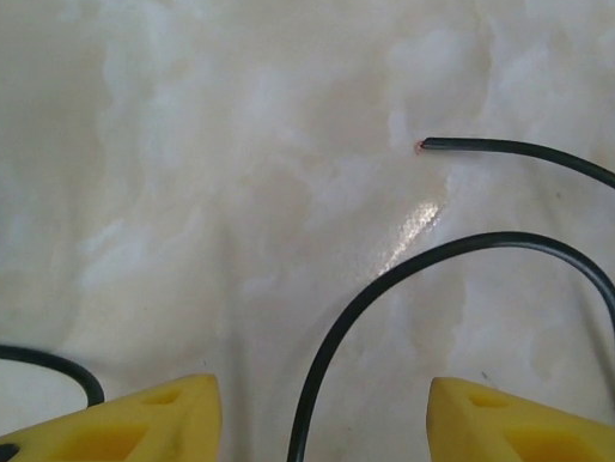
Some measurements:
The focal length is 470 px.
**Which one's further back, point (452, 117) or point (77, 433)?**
point (452, 117)

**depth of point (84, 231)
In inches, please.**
4.7 in

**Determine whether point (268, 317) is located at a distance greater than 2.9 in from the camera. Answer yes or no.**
yes

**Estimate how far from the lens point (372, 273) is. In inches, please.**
4.7 in

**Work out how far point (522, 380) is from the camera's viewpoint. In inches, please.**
4.6 in

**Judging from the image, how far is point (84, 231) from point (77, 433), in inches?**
2.4 in

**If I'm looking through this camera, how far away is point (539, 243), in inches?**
4.8 in

